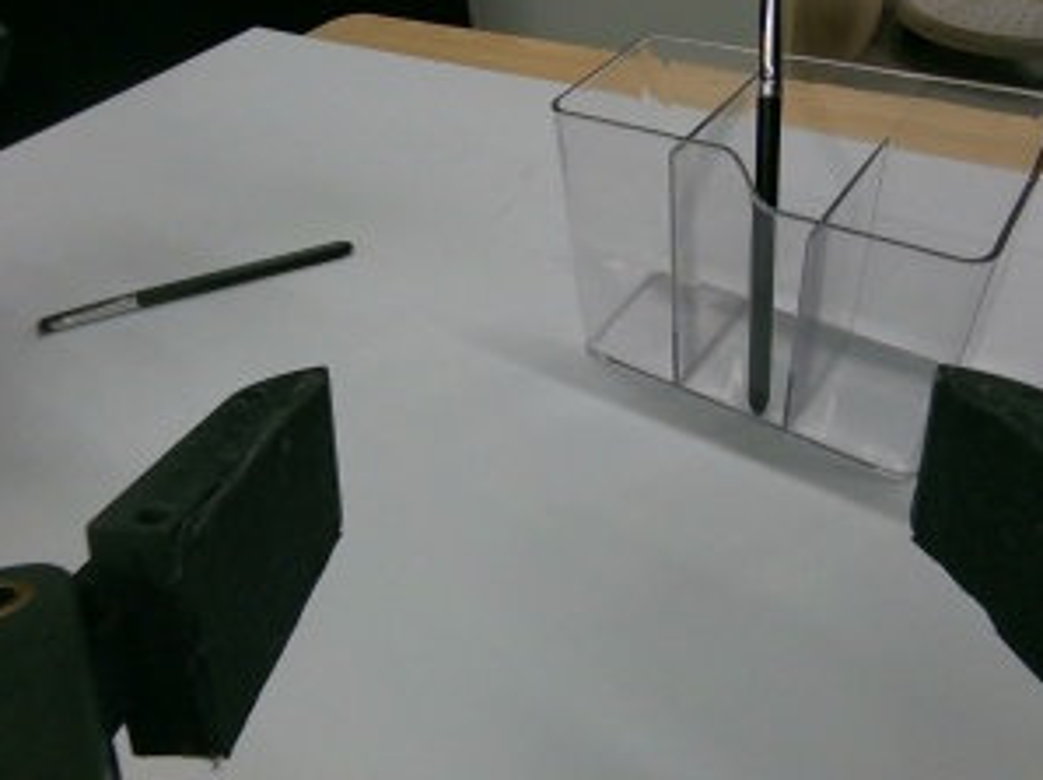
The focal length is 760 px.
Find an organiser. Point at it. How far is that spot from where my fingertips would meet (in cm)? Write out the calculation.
Where the fingertips would meet: pixel (618, 404), depth ≈ 11.2 cm
Organiser: pixel (911, 148), depth ≈ 22.8 cm
Ahead = object depth - fingertip depth = 22.8 - 11.2 = 11.6 cm
Right of the fingertips ≈ 9.7 cm
Down from the fingertips ≈ -7.0 cm
Straight-line distance = √(ahead² + right² + down²) = √(11.6² + 9.7² + (-7.0)²) = 16.7 cm
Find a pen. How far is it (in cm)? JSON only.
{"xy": [274, 264], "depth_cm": 35.7}
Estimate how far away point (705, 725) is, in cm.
19.0
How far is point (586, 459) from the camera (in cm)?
25.7
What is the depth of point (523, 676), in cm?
20.5
